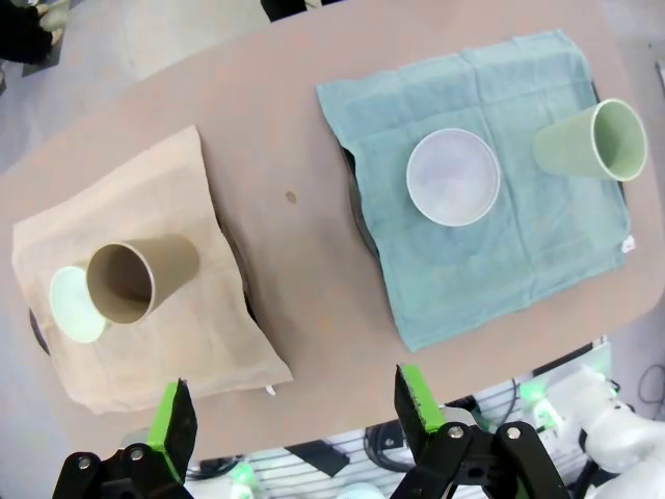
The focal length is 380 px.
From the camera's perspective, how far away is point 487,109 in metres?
0.442

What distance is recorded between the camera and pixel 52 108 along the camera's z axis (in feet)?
4.369

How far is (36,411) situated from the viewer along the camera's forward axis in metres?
1.387

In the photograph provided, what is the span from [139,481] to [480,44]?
1.874 ft

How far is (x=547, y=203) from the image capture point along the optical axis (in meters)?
0.460

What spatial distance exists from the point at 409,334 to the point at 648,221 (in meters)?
0.457

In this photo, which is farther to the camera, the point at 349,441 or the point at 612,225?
the point at 349,441

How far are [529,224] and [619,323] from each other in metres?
0.269

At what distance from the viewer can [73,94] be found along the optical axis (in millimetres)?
1318

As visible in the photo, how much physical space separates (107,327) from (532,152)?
668 millimetres

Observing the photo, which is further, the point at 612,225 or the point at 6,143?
the point at 6,143

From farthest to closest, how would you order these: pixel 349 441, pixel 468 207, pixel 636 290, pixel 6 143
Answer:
pixel 6 143 → pixel 349 441 → pixel 636 290 → pixel 468 207

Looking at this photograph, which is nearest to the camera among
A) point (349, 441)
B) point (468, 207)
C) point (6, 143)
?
point (468, 207)

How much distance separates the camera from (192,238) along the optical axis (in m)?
0.489

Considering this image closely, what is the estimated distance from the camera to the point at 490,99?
1.434 ft

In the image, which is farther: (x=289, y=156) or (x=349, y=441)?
(x=349, y=441)

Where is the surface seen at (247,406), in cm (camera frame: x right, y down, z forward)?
(-11.7, 22.9, 53.7)

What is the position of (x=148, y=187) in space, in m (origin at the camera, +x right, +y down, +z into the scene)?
(-0.240, -0.095, 0.471)

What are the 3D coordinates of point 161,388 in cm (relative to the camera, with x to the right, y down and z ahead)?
(-24.9, 20.0, 51.7)

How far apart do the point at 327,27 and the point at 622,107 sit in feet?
1.251

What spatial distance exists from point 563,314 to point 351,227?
1.162ft

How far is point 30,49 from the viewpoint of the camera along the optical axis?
3.734 ft

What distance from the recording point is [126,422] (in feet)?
1.834
